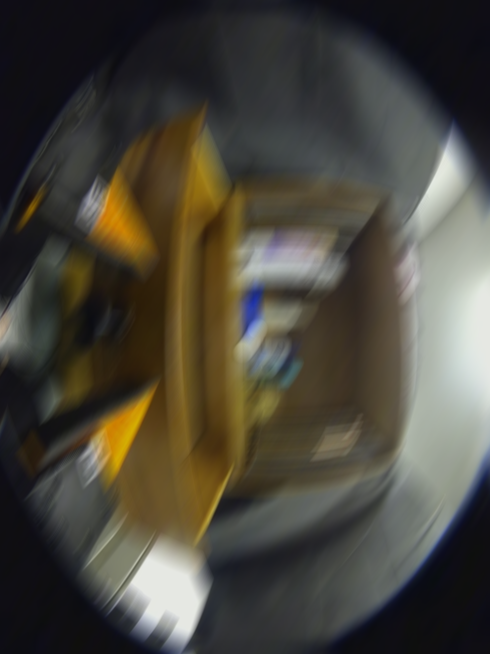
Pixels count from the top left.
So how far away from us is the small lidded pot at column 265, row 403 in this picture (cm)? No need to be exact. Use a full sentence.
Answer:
The small lidded pot at column 265, row 403 is at a depth of 58 centimetres.
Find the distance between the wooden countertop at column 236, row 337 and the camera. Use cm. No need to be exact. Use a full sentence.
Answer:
The distance from the camera to the wooden countertop at column 236, row 337 is 37 centimetres.
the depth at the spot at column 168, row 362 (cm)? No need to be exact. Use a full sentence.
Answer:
The spot at column 168, row 362 appears at a camera distance of 14 centimetres.
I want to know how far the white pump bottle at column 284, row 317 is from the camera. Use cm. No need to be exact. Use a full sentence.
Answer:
The estimated depth of the white pump bottle at column 284, row 317 from the camera is 58 centimetres.
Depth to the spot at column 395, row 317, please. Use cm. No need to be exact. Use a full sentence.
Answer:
From where the picture was taken, the spot at column 395, row 317 is about 37 centimetres away.
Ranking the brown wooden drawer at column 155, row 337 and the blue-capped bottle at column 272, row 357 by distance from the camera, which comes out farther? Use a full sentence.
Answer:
In terms of distance to the camera, between the brown wooden drawer at column 155, row 337 and the blue-capped bottle at column 272, row 357 the larger belongs to the blue-capped bottle.
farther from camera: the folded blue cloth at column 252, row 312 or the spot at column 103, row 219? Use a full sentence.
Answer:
Of the pair the folded blue cloth at column 252, row 312 and the spot at column 103, row 219, the one farther out is the folded blue cloth at column 252, row 312.
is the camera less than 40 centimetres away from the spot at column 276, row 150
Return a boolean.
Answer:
false
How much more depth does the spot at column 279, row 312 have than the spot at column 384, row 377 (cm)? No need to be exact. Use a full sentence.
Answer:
Relative to the camera, the spot at column 279, row 312 is deeper than the spot at column 384, row 377 by 18 centimetres.
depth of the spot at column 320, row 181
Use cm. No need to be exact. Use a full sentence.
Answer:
The spot at column 320, row 181 has a depth from the camera of 82 centimetres.
